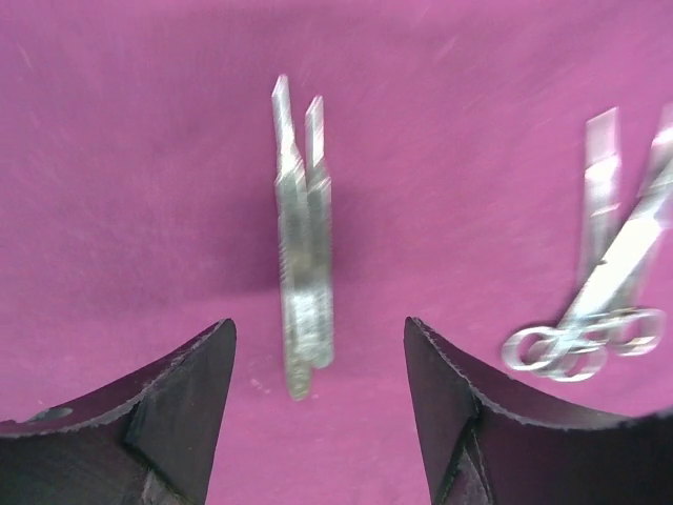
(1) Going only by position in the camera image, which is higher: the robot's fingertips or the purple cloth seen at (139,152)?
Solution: The purple cloth seen at (139,152).
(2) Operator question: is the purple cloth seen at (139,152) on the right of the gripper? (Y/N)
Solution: N.
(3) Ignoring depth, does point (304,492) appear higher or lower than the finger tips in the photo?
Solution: Lower.
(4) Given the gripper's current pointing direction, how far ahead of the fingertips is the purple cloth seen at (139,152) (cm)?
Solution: 4.9
